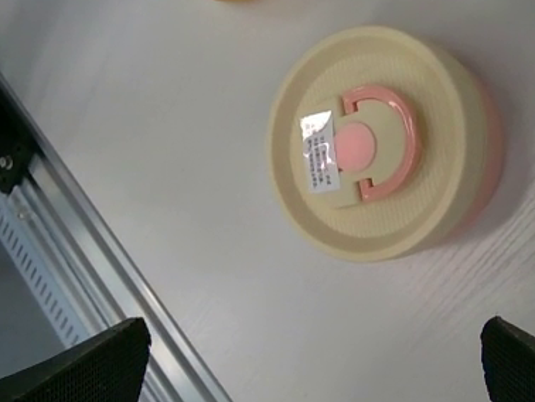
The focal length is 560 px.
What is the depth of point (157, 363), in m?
0.461
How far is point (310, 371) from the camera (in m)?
0.379
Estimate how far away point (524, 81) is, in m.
0.289
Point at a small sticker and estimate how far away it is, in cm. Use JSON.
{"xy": [317, 129], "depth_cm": 28.4}
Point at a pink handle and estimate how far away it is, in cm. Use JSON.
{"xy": [371, 193], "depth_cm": 27.3}
